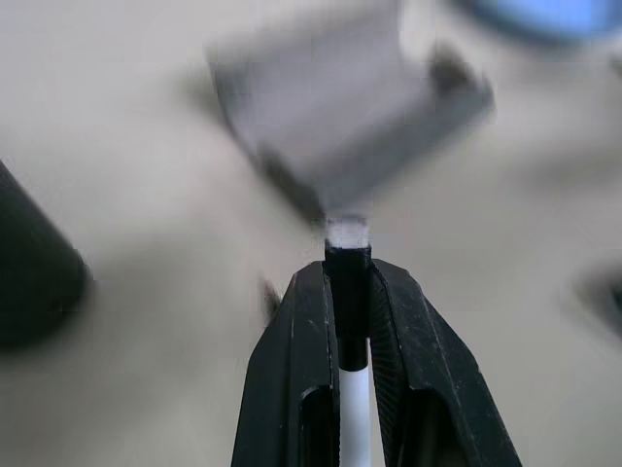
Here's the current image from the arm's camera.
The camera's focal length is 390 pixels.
Question: Report the depth value at the point at (331, 126). Roughly is fine.
Answer: Roughly 24 cm

Question: checking depth order, the point at (356, 180) or the point at (62, 253) nearer the camera?
Answer: The point at (62, 253)

Question: depth check: the point at (412, 67) vs the point at (62, 278), which is farther
Answer: The point at (412, 67)

Question: Estimate the depth separation of the point at (466, 143) relative to the point at (350, 290). Roughly is fine.
Answer: Roughly 17 cm

Question: Can you estimate how far the point at (331, 126) is from the point at (62, 253)? Roughly is fine.
Answer: Roughly 16 cm

Question: If you measured straight from the point at (466, 143) to the point at (62, 278) with a ruler, what would you get? Roughly is fine.
Answer: Roughly 25 cm

Question: How far apart are the point at (412, 67) and the point at (350, 290) in real space, point to point? Roughly is fine.
Answer: Roughly 24 cm

